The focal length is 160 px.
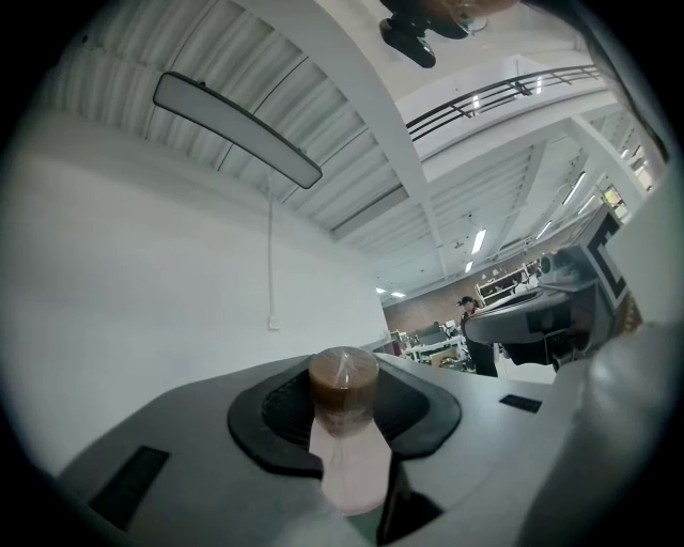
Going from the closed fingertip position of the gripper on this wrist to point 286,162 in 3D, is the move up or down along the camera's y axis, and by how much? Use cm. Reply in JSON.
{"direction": "up", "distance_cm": 78.2}

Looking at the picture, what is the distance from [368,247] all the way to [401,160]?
181.7 cm

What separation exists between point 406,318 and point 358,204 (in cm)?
481.5

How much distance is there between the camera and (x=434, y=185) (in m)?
1.492

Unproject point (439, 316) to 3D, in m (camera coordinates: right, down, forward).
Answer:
(3.288, 1.458, 4.872)

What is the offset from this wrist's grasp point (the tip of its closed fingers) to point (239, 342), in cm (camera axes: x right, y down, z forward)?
(-59.5, 34.1, 68.2)

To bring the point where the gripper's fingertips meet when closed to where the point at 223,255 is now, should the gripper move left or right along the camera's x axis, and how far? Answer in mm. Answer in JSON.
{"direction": "left", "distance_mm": 779}

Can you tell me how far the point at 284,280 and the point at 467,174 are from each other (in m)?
2.192

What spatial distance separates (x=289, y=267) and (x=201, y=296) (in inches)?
29.05

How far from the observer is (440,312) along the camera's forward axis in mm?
4889

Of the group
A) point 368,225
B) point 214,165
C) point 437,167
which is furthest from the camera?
point 368,225

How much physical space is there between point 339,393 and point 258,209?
5.187ft

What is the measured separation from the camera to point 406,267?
14.176 ft

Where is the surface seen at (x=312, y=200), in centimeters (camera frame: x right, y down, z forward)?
(-33.6, -83.0, 170.7)

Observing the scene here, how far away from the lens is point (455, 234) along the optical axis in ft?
10.134

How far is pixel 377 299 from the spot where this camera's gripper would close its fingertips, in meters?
2.705

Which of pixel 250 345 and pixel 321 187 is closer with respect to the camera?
pixel 250 345

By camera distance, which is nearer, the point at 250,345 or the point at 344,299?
the point at 250,345

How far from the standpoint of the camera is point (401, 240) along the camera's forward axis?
297.9 centimetres

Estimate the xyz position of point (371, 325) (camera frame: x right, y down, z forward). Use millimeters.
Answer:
(401, 717, 2155)

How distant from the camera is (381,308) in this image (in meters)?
2.685

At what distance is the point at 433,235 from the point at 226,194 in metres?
3.159

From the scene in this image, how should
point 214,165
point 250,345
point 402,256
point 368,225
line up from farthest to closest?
point 402,256, point 368,225, point 214,165, point 250,345

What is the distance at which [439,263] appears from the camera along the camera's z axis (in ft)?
14.887

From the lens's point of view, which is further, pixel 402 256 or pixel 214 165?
pixel 402 256

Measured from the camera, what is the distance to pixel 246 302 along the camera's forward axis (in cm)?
92.8

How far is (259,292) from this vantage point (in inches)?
40.69
